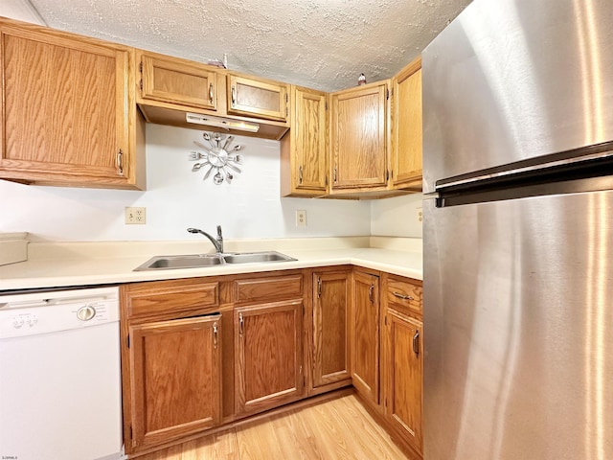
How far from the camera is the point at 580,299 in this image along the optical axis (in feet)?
1.50

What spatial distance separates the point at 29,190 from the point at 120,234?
499 millimetres

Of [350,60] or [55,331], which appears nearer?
[55,331]

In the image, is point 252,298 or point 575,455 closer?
point 575,455

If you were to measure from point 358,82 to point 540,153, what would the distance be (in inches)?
65.0

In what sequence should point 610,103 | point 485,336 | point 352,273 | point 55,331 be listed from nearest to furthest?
point 610,103 < point 485,336 < point 55,331 < point 352,273

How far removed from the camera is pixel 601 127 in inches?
17.1

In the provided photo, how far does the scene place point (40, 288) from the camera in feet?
3.32

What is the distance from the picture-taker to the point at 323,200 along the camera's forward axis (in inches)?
85.1

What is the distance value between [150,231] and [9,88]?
2.95 ft

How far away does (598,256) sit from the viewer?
17.2 inches

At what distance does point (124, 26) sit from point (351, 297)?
204 cm

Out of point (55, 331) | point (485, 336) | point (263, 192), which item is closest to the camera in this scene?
point (485, 336)

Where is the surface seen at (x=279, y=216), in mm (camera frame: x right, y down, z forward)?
(-215, -110, 2020)

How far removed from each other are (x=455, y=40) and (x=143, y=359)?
166cm

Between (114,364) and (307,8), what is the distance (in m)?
1.93

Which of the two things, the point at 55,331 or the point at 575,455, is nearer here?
the point at 575,455

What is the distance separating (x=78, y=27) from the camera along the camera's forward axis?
4.77ft

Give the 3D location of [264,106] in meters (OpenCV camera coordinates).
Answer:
(-0.27, -0.79, 1.64)

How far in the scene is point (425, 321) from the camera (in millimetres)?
833

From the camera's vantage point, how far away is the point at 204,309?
126 centimetres

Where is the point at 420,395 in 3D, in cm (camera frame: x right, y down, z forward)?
(49, 71, 110)

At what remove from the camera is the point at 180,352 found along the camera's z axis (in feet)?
4.00
